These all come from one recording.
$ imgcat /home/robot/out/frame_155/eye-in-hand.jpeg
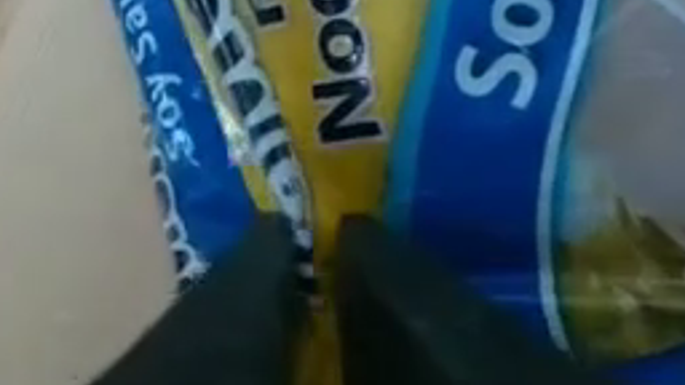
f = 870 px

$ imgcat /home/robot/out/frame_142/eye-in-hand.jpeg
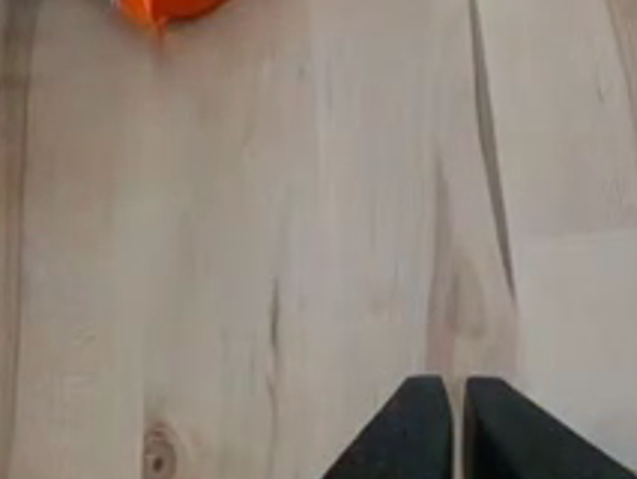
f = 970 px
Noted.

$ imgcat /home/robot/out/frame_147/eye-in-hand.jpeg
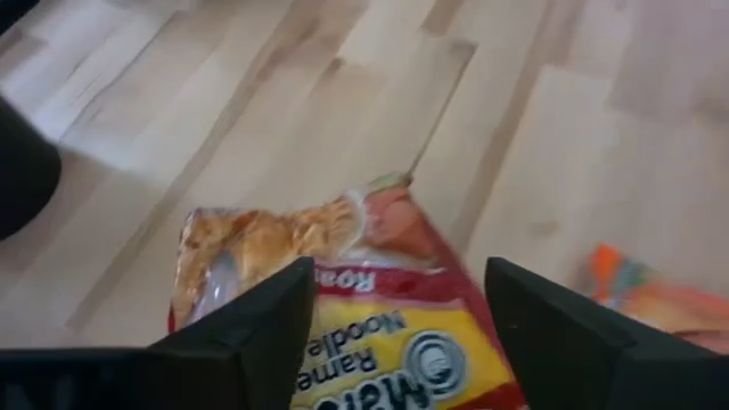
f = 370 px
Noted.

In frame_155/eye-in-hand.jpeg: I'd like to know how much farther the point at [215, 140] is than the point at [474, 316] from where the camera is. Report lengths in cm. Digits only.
2.7
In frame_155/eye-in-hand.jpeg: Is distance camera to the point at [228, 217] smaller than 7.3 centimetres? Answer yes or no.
no
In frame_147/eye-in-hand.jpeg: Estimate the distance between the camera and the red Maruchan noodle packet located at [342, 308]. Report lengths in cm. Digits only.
13.5
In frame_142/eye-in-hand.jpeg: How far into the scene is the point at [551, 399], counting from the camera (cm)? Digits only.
21.0
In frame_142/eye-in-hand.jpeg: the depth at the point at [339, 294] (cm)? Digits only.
22.9
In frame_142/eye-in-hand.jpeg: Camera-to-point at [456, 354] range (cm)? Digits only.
21.8
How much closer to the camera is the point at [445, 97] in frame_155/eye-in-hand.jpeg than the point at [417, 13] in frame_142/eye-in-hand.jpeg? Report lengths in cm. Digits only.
15.6
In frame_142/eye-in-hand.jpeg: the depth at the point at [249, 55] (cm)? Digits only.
25.8
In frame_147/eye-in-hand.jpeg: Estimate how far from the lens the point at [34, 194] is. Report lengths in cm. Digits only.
21.9
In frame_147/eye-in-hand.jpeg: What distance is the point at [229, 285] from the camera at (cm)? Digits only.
14.0
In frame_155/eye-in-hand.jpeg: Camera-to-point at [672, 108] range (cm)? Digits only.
9.5
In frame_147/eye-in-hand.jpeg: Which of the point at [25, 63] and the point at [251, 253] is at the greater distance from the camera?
point at [25, 63]
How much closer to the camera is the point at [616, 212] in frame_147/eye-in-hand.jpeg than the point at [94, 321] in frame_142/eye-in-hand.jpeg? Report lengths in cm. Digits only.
4.7
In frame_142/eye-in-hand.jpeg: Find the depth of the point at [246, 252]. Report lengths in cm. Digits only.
23.7
